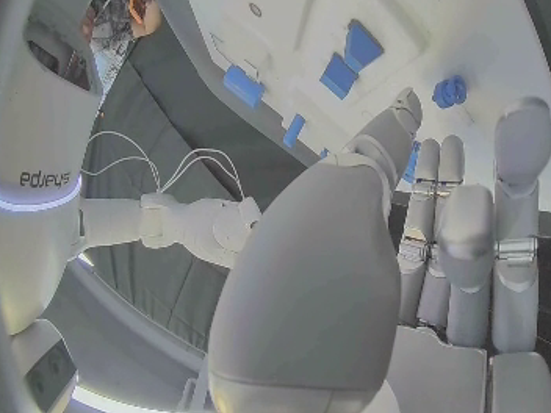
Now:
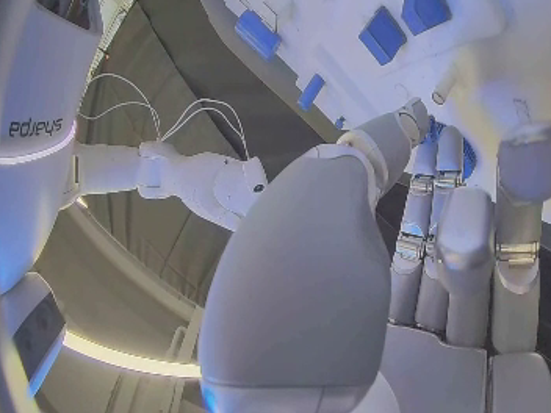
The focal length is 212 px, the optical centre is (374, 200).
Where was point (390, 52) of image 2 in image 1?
[346, 88]
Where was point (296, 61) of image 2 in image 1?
[279, 105]
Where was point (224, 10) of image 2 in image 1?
[212, 65]
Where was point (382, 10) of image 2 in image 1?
[335, 55]
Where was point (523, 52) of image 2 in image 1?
[446, 62]
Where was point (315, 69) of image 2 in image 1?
[295, 110]
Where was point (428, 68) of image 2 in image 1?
[381, 93]
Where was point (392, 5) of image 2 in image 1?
[340, 50]
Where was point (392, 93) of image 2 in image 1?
[360, 120]
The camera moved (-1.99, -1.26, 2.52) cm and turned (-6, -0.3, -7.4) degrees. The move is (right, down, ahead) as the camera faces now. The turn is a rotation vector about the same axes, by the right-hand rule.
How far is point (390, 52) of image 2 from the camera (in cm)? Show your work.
In image 1: (346, 88)
Lens distortion: too large to triangulate
Estimated depth ~ 11.1 cm
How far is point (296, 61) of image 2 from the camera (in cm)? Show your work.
In image 1: (279, 105)
Lens distortion: too large to triangulate
Estimated depth ~ 27.6 cm
